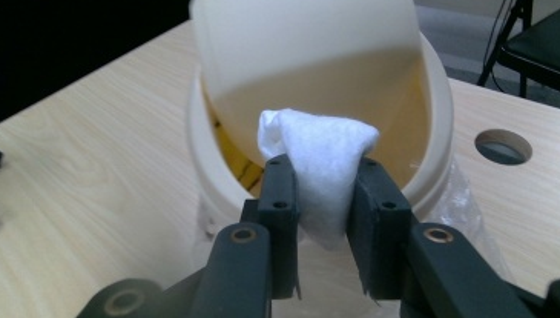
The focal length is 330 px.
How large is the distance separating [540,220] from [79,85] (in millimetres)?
602

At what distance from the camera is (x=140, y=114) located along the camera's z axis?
44.0 centimetres

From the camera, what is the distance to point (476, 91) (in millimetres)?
376

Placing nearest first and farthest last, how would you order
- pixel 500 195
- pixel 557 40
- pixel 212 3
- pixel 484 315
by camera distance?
pixel 484 315, pixel 212 3, pixel 500 195, pixel 557 40

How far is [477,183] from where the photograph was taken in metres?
0.291

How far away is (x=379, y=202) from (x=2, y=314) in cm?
33.8

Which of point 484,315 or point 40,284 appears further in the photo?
point 40,284

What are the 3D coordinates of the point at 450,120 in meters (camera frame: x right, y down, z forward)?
(0.072, -0.016, 0.138)

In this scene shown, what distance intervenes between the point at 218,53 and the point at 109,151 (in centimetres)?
32.5

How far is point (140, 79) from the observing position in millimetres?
505

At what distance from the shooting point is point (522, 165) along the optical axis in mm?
297

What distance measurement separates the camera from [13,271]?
302mm

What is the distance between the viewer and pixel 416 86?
14.7 centimetres

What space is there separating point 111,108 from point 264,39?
1.327ft

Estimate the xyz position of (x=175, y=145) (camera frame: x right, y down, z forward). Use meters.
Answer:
(-0.120, -0.016, 0.387)

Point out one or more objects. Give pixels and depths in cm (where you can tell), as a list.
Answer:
- raised lid (304, 29)
- tissue (315, 151): 9.6 cm

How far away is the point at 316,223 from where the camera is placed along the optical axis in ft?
0.316

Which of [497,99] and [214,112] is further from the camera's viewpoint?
[497,99]
